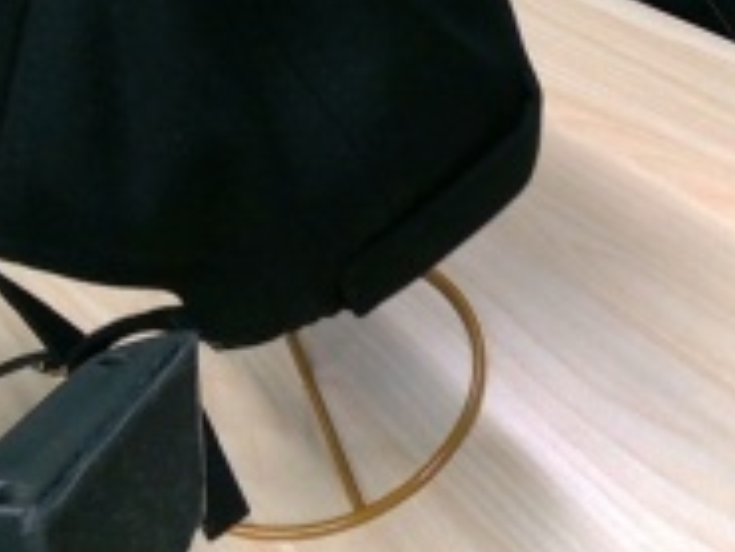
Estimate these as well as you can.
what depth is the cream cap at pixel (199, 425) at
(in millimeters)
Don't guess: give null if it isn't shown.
null
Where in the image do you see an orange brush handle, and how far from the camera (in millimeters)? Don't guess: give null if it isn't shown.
null
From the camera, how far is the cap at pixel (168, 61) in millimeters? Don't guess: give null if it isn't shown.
191
